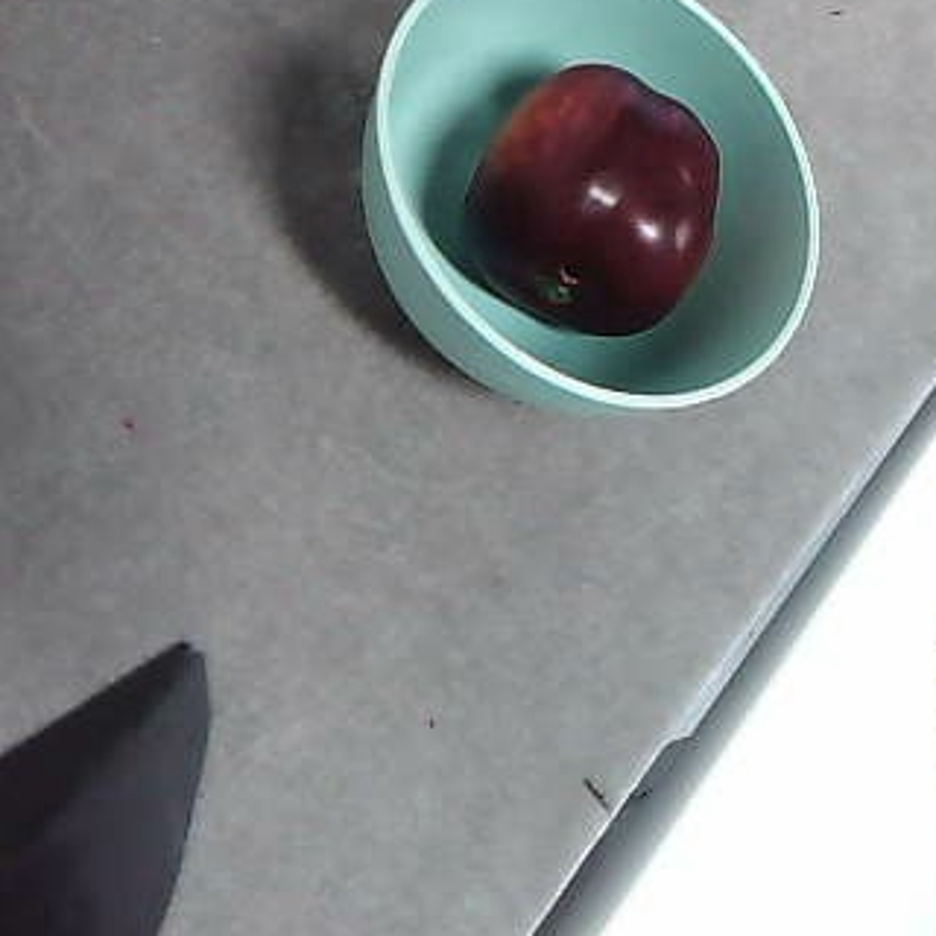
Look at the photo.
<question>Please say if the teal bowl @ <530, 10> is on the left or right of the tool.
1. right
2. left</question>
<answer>2.</answer>
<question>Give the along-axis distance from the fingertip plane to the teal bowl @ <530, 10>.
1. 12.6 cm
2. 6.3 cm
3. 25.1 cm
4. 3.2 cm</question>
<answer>3.</answer>
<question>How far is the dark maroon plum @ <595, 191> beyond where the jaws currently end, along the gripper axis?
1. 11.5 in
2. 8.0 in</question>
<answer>2.</answer>
